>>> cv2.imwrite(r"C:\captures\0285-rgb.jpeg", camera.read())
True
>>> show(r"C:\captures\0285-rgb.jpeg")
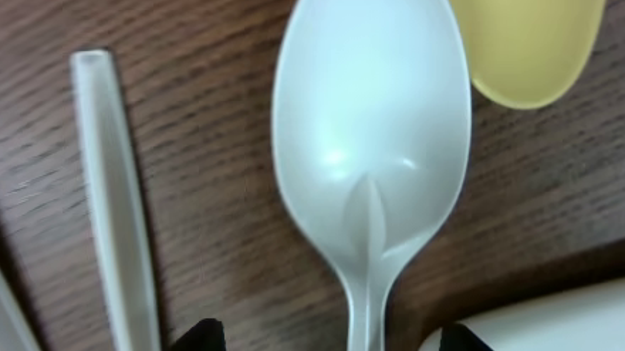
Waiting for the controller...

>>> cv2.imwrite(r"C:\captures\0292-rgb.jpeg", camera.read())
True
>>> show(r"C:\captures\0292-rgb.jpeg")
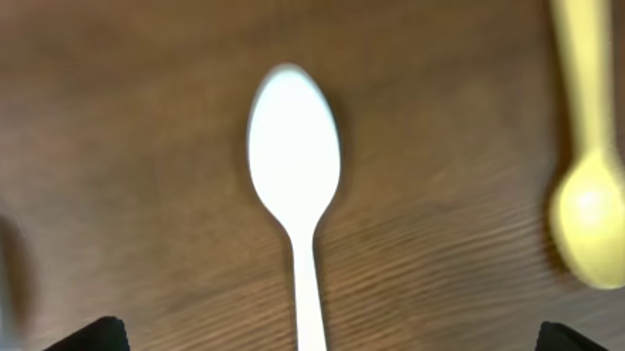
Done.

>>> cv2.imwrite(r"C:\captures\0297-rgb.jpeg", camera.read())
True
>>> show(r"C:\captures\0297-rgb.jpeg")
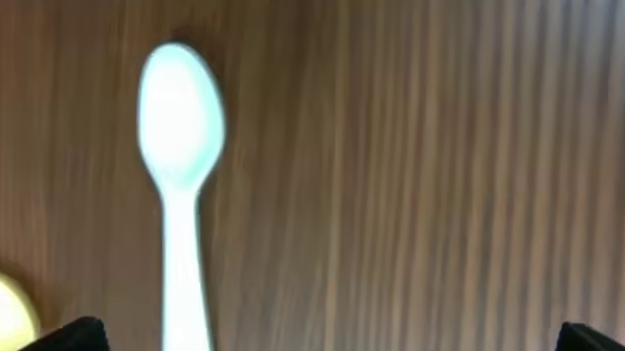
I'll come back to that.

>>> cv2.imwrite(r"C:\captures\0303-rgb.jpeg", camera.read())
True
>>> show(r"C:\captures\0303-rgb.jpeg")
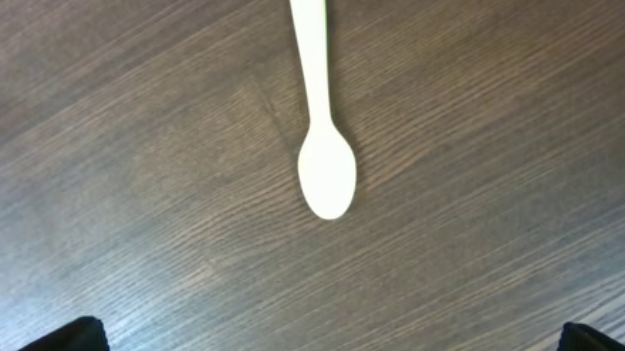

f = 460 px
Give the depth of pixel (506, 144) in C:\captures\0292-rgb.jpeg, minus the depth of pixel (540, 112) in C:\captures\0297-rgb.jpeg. 45 millimeters.
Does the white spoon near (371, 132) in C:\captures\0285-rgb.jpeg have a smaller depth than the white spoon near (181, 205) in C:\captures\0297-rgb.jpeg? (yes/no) Yes.
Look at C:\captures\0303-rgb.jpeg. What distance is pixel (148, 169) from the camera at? Approximately 296 millimeters.
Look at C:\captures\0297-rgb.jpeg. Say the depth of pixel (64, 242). Approximately 201 millimeters.
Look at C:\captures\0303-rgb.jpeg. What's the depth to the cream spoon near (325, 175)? Approximately 268 millimeters.
